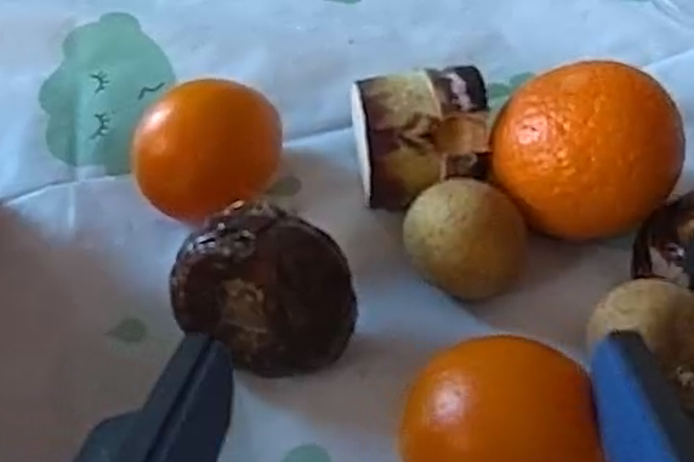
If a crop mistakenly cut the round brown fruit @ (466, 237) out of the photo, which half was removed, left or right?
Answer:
right
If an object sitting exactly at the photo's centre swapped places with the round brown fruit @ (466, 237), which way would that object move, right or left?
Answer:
right
